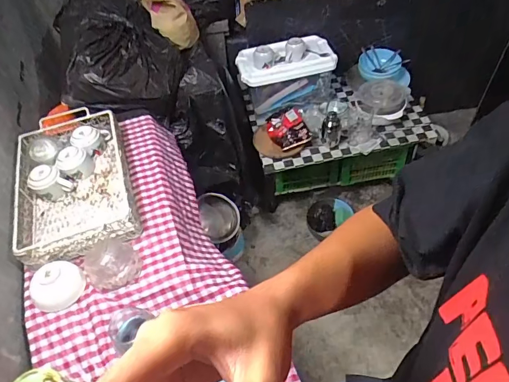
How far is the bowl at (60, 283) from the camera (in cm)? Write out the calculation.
Edges: (29, 286), (85, 286)
Real size ≈ 11.8 cm
Apparent size = 85 - 29 = 56 px
Focal length ≈ 400 px
Distance = focal length × real size / apparent size = 400 × 11.8 / 56 = 84.3 cm
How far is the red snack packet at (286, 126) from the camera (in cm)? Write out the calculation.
Edges: (277, 112), (295, 148)
Real size ≈ 15.6 cm
Apparent size = √((295 - 277)² + (148 - 112)²) = 40 px
Distance = focal length × real size / apparent size = 400 × 15.6 / 40 = 156.0 cm
